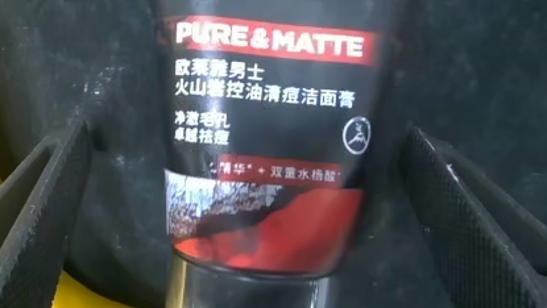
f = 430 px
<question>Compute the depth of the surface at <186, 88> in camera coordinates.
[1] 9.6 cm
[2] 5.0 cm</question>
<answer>[1] 9.6 cm</answer>
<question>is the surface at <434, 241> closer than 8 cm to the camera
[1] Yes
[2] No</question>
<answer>[2] No</answer>
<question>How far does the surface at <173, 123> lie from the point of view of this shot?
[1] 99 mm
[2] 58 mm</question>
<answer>[1] 99 mm</answer>
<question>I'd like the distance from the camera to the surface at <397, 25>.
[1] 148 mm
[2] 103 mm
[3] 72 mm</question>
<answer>[2] 103 mm</answer>
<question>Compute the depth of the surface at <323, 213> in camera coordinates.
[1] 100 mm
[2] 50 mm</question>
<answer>[1] 100 mm</answer>
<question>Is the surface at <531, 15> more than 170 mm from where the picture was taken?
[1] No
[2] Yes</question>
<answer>[1] No</answer>
